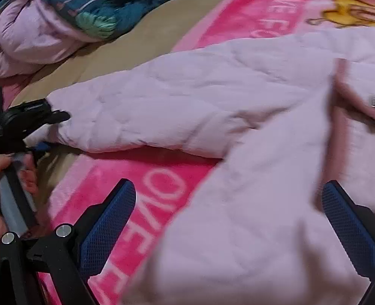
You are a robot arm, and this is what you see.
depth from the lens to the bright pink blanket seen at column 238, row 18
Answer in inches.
14.1 inches
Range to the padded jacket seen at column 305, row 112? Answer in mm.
187 millimetres
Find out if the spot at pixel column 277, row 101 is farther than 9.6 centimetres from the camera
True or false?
true
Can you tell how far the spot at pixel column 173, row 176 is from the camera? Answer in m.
0.241 metres
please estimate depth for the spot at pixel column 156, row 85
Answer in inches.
11.0 inches
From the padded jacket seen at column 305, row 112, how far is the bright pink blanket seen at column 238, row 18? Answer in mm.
268 millimetres
